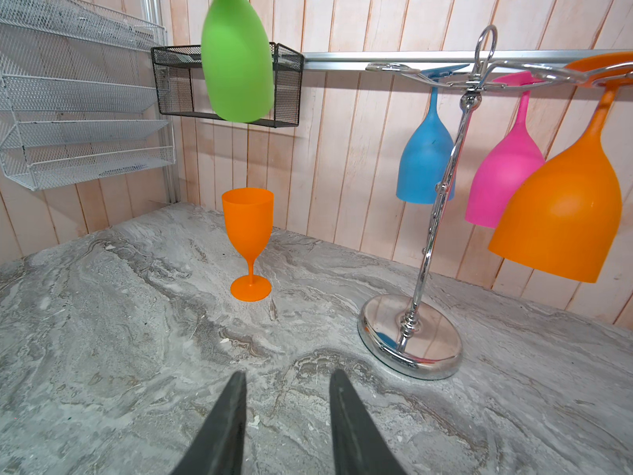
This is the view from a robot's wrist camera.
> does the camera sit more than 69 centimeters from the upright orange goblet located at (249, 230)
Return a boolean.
False
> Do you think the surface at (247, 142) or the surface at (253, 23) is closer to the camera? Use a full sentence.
When the surface at (247, 142) and the surface at (253, 23) are compared by distance to the camera, the closer is the surface at (253, 23).
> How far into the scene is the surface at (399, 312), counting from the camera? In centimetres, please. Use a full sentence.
In camera coordinates, the surface at (399, 312) has a depth of 43.8 centimeters.
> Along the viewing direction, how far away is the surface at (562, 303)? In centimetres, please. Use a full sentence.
In camera coordinates, the surface at (562, 303) has a depth of 57.5 centimeters.
